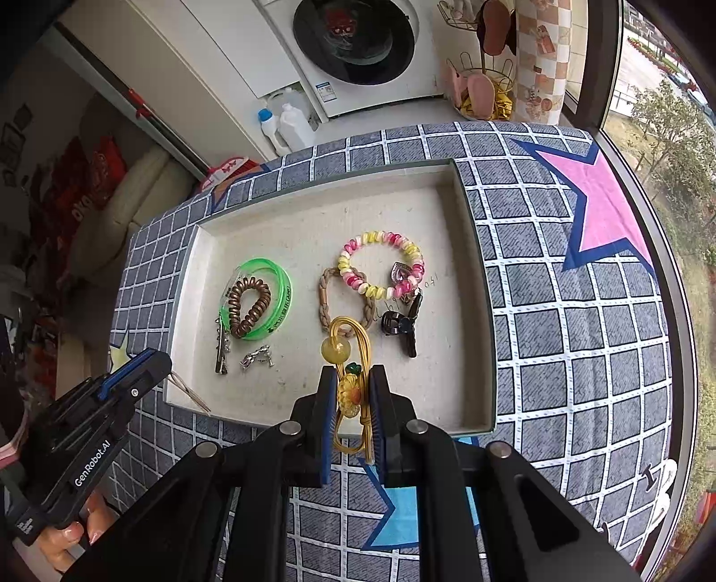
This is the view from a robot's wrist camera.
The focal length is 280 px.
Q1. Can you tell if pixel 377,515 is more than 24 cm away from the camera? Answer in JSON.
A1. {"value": false}

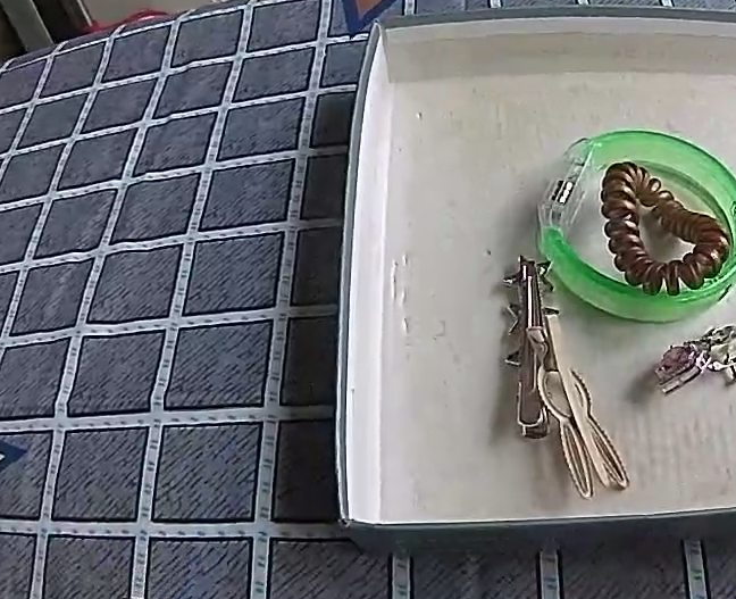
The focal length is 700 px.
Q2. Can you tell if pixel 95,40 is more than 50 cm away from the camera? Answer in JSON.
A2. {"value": false}

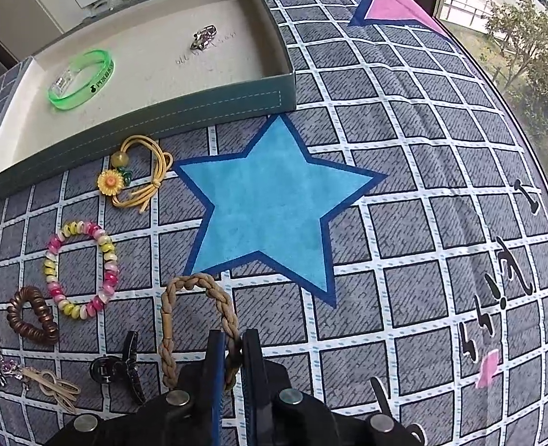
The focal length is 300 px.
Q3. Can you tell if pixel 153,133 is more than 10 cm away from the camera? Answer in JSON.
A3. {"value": true}

